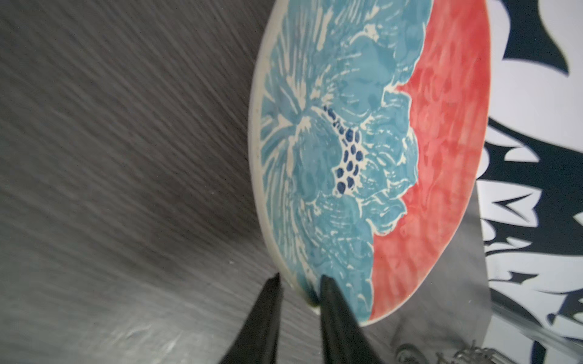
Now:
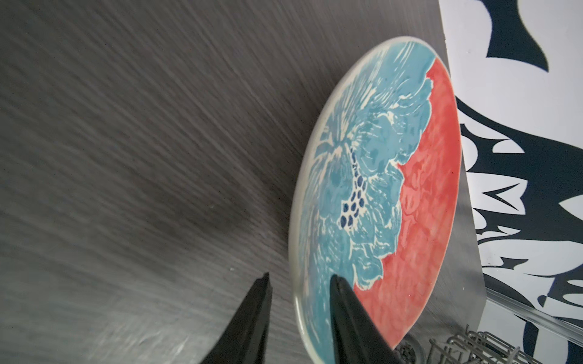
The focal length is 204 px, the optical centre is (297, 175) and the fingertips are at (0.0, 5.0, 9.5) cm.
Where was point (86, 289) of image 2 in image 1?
[71, 272]
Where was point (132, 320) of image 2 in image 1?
[121, 310]
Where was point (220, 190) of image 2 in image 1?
[222, 175]
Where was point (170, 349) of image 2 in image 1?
[160, 345]
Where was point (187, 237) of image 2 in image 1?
[185, 223]
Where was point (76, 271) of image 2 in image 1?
[61, 251]
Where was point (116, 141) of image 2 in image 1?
[112, 111]
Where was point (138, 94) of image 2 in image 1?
[139, 62]
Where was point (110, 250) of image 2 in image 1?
[100, 231]
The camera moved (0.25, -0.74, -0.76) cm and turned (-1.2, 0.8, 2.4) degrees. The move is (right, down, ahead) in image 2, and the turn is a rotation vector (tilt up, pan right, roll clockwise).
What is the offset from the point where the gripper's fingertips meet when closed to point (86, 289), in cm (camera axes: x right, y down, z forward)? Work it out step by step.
In image 1: (71, 272)
Lens distortion: small
Without the rotation = (71, 272) rotated by (1.2, -0.8, -2.4) degrees = (71, 278)
Parallax in x = 71 - 86 = -15 px
Pixels from centre = 71 - 297 = -226 px
Depth = (focal length · move right - pixels from centre · move ahead) / parallax = (204 · 0.25 - (-226) · (-0.76)) / (-15) = (51 - 171.76) / (-15) = -120.76 / (-15) = 8.1 cm
Right of the camera ≈ -8.4 cm
Down from the camera ≈ 4.2 cm
Offset = (right, down, depth) - fingertips = (-8.4, 4.2, 8.1) - (0.0, 5.0, 9.5) = (-8.4, -0.8, -1.4) cm
Between the fingers? no
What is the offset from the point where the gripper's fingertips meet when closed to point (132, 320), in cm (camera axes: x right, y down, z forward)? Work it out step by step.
In image 1: (121, 310)
Lens distortion: small
Without the rotation = (121, 310) rotated by (1.2, -0.8, -2.4) degrees = (124, 313)
Parallax in x = 124 - 132 = -8 px, too small to triangulate
Depth by eye ≈ 8.8 cm
Right of the camera ≈ -7.1 cm
Down from the camera ≈ 5.9 cm
Offset = (right, down, depth) - fingertips = (-7.1, 5.9, 8.8) - (0.0, 5.0, 9.5) = (-7.1, 0.9, -0.7) cm
Between the fingers? no
